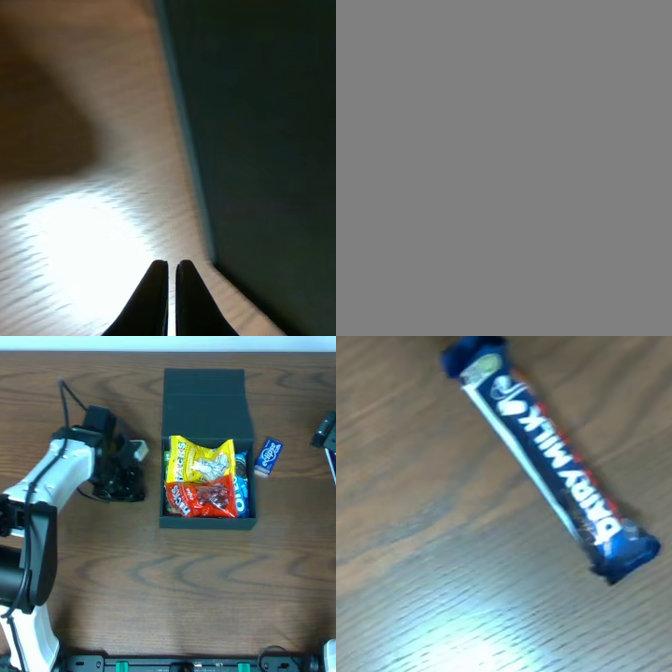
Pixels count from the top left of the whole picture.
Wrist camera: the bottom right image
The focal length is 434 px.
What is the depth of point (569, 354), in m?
0.237
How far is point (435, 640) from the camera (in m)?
0.244
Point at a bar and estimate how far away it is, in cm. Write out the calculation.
Position in the image: (549, 468)
Endpoints: (459, 338), (635, 568)
Span in the image = sqrt((635 - 459)^2 + (568 - 338)^2) = 290 px
True span: about 14.6 cm
Distance from the camera = focal length * true span / span in the image = 434 * 14.6 / 290 = 21.8 cm
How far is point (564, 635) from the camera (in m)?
0.240
